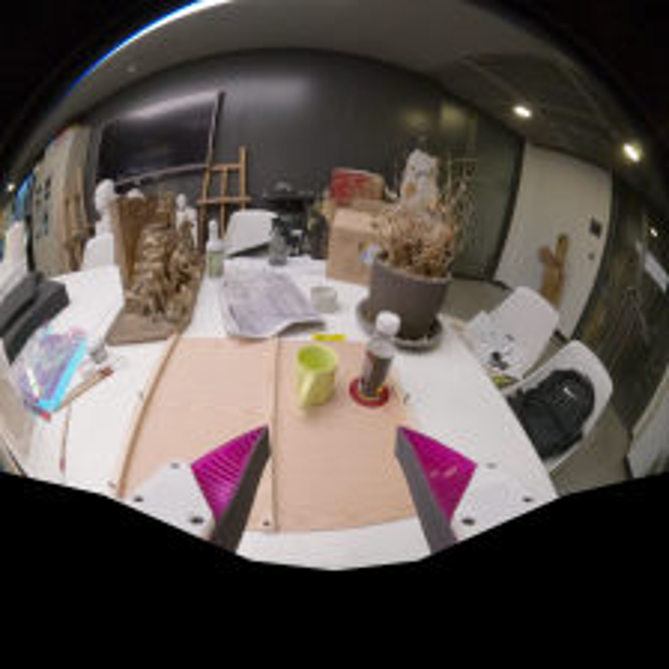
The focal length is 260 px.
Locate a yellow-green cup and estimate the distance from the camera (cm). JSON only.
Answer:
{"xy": [318, 374], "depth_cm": 44.5}

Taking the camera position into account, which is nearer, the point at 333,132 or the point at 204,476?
the point at 204,476

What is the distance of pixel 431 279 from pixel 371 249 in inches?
12.96

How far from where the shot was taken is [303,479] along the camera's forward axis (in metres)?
0.371

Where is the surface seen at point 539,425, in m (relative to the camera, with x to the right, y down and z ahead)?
(0.798, 0.364, 0.733)

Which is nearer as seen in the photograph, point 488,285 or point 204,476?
point 204,476

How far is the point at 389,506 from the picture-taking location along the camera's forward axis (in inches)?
13.49

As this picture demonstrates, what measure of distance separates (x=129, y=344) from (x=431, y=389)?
0.800m

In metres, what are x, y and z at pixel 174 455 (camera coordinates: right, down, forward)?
(-0.281, 0.213, 0.351)

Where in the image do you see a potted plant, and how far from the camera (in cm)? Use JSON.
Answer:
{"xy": [413, 270], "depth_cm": 65.0}

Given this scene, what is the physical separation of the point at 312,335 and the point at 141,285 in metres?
0.540

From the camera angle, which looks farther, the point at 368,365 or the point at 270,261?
the point at 270,261

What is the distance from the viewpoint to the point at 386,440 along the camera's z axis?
453mm

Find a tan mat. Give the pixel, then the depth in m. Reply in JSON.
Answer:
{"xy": [255, 404], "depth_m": 0.481}

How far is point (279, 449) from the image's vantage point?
0.411 m

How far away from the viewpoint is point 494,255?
3.509m

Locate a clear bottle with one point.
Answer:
(377, 356)

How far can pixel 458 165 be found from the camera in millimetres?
2541

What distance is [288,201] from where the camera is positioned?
2.279 meters

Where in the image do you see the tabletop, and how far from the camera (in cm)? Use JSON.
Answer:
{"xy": [135, 404], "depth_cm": 39.3}

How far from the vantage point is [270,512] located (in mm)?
301

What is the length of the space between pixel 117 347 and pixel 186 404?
332 mm
